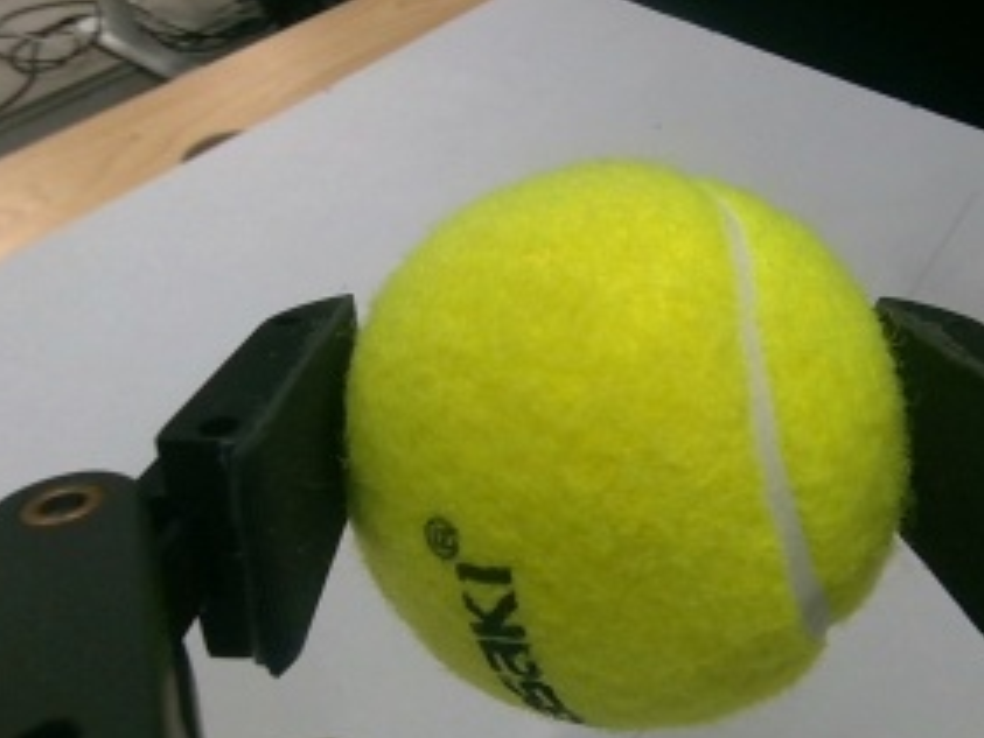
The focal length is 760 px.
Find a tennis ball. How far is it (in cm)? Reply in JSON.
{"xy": [628, 463], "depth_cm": 7.4}
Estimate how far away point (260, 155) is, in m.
0.350
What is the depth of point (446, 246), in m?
0.086
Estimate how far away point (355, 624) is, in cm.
21.1
